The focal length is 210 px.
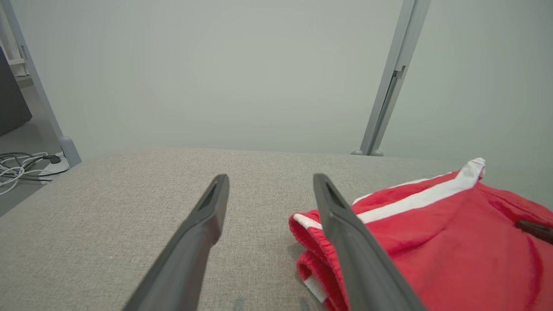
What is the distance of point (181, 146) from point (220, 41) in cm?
33.5

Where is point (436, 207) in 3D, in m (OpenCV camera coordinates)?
(0.166, 0.045, 0.216)

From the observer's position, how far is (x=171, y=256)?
62 mm

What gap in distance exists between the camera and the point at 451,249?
0.602ft

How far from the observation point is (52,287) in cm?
15.9

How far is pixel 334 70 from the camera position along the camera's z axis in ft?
1.905

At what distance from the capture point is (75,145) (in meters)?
0.665

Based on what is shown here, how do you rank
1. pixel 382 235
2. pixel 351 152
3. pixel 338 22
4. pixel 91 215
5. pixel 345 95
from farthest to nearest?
pixel 351 152
pixel 345 95
pixel 338 22
pixel 91 215
pixel 382 235

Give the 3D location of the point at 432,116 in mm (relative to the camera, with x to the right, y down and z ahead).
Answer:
(489, -151, 658)

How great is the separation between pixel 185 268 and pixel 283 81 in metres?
0.593

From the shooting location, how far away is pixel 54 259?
0.179 meters

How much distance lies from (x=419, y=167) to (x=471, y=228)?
16.7 cm

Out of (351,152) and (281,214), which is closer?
(281,214)

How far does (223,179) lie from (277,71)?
1.795 ft

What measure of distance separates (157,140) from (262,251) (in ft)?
2.012

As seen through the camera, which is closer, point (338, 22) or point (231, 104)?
point (338, 22)

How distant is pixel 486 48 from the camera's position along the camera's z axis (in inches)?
21.93

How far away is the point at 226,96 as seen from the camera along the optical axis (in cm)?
60.7

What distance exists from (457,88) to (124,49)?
94.5 cm

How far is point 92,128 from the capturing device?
2.094 ft

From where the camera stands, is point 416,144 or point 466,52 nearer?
point 466,52

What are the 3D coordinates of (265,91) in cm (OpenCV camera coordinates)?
(-3.5, -20.9, 60.3)

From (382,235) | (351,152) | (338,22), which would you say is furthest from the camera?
(351,152)
